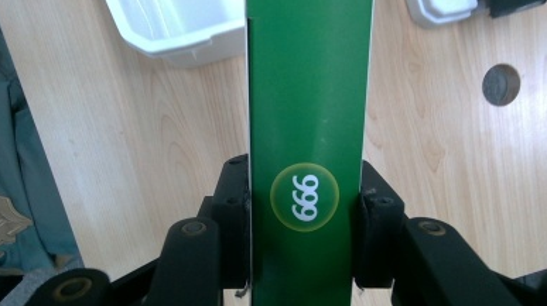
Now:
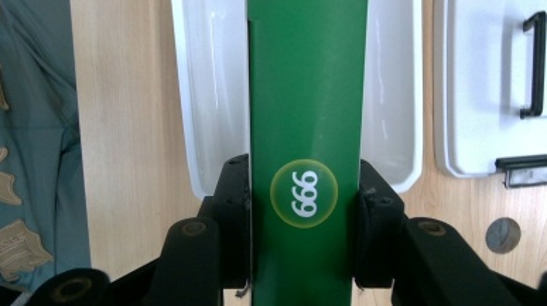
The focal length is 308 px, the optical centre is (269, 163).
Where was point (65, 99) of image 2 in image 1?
[2, 50]
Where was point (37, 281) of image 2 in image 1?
[25, 256]
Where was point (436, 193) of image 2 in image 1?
[418, 52]
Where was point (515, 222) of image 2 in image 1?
[511, 68]
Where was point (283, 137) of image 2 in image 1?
moved
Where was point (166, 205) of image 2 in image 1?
[127, 121]
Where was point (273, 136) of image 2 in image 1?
moved
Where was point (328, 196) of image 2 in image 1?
moved
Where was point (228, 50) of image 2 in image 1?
out of view
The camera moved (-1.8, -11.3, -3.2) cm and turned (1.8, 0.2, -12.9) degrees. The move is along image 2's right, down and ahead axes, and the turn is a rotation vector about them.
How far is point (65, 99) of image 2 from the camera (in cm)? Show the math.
Same point in image 1: (2, 50)
Lens distortion: small
Without the rotation = (2, 50) rotated by (-1.8, -0.2, 12.9) degrees = (34, 5)
Disparity in y = 5 - 99 = -94 px
Pixels from centre = 5 - 163 = -158 px
Depth = (focal length * move down - pixels from centre * move ahead) / disparity = (308 * (-11.3) - (-158) * (-3.2)) / (-94) = (-3480.4 - 505.6) / (-94) = -3986 / (-94) = 42.4 cm
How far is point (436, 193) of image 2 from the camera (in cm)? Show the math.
Same point in image 1: (418, 52)
Lens distortion: small
Without the rotation = (418, 52) rotated by (-1.8, -0.2, 12.9) degrees = (435, 98)
Disparity in y = 98 - 193 = -95 px
Pixels from centre = 98 - 163 = -65 px
Depth = (focal length * move down - pixels from centre * move ahead) / disparity = (308 * (-11.3) - (-65) * (-3.2)) / (-95) = (-3480.4 - 208) / (-95) = -3688.4 / (-95) = 38.8 cm
